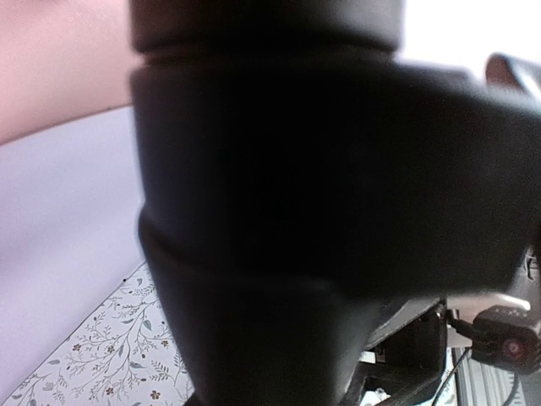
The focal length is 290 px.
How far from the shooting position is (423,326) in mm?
162

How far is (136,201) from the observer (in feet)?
2.083

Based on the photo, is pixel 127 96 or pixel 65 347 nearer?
pixel 65 347

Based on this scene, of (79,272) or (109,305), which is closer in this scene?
(79,272)

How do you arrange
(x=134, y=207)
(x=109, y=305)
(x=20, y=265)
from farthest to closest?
(x=134, y=207) → (x=109, y=305) → (x=20, y=265)

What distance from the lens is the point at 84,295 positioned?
490 mm

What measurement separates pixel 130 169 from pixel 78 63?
26.8 centimetres

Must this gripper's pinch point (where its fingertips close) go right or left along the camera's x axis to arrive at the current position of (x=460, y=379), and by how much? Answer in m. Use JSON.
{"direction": "right", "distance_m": 0.334}

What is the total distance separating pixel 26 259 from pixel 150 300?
27.0 cm

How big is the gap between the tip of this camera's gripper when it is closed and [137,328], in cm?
50.0

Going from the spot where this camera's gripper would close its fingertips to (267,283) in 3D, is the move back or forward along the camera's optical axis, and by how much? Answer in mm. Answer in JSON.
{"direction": "back", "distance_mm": 51}

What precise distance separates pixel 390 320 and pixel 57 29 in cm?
58.8

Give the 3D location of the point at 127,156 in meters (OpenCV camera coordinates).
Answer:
(-0.314, -0.096, 0.587)

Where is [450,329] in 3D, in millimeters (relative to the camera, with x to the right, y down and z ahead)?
(132, 94, 165)

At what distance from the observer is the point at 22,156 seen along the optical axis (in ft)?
1.112

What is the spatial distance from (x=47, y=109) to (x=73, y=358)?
0.443 meters

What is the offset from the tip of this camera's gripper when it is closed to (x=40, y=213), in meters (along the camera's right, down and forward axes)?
(-0.389, -0.027, 0.292)

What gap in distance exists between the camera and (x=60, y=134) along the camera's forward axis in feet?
1.331

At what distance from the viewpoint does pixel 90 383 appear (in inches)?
13.98

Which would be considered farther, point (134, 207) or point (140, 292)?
point (134, 207)

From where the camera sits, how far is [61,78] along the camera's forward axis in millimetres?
381

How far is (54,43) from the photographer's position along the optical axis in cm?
34.5

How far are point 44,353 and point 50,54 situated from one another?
0.541 metres

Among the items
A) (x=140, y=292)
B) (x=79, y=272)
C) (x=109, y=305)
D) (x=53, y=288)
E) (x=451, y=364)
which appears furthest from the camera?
(x=140, y=292)

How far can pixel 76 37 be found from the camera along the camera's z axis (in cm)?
38.4

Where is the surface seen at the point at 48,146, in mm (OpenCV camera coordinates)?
(-372, -89, 386)

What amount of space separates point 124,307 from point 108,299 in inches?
1.98
